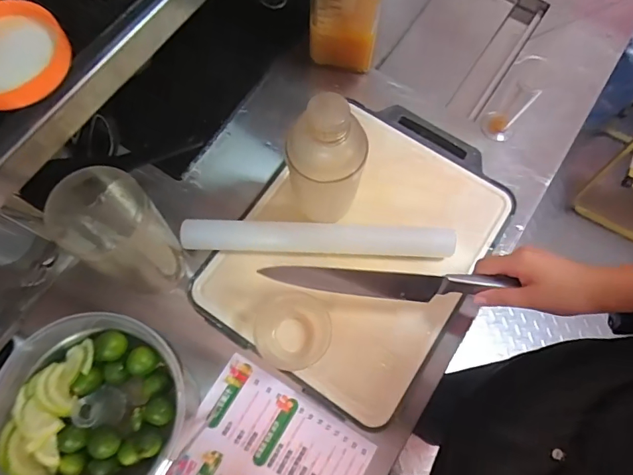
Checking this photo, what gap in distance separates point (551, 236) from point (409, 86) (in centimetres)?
105.1

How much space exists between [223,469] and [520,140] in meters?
0.607

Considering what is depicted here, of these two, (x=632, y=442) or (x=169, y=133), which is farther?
(x=169, y=133)

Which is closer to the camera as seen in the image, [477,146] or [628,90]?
[477,146]

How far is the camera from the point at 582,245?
145.1 cm

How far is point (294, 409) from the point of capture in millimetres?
535

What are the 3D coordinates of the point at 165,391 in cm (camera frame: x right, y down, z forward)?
(-13.6, 13.9, 39.5)

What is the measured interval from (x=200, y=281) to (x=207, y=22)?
383 millimetres

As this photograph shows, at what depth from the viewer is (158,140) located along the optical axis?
64.1 cm

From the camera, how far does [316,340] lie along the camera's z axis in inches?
20.74

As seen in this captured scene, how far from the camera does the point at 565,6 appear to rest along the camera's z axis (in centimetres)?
74.7

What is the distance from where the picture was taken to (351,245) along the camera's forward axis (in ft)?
1.847

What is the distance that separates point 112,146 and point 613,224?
1.514 metres

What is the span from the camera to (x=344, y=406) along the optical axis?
1.708 ft

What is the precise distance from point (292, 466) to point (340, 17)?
0.586 meters

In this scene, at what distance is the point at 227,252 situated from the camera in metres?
0.566

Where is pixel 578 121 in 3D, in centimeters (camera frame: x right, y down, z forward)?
(39.4, -17.4, 65.7)

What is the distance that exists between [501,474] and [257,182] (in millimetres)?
590

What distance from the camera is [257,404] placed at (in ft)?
1.765

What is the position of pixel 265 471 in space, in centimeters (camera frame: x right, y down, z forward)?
(-6.0, 27.5, 51.4)

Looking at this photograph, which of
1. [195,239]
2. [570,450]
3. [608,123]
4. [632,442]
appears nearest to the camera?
[632,442]

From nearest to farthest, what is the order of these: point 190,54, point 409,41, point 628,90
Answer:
point 190,54, point 409,41, point 628,90

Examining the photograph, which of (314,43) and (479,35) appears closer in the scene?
(314,43)
